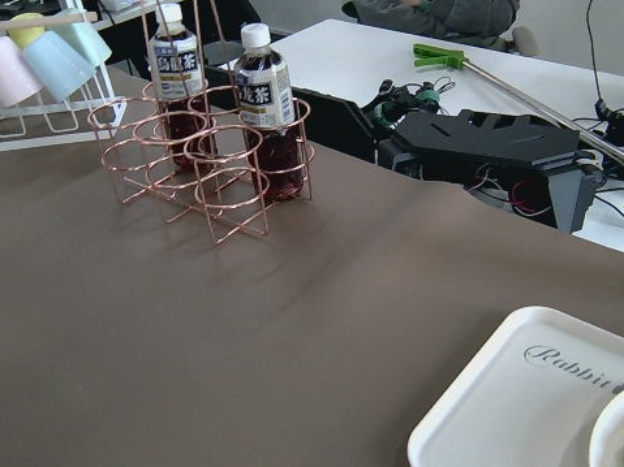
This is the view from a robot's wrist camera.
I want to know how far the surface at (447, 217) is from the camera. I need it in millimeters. 711
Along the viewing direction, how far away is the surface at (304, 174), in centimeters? 78.5
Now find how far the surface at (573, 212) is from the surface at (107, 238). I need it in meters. 0.594
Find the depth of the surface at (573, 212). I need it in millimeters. 772
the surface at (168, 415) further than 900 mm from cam No.
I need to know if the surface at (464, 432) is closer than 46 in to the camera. Yes.
